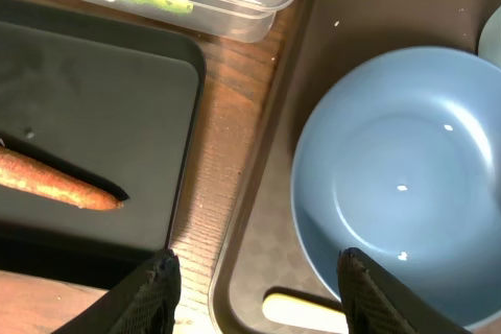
Prompt: I want to know the distance between the gripper fingertips and the light blue bowl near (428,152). Report lengths in millimetres. Just the number.
Response: 239

Prompt: teleop check: sideways distance from claw to the black tray near (82,81) (millimetres)?
Response: left 141

Prompt: How far must the end effector move forward until its tips are level with the black tray near (82,81) (millimetres)? Just the number.
Response: 200

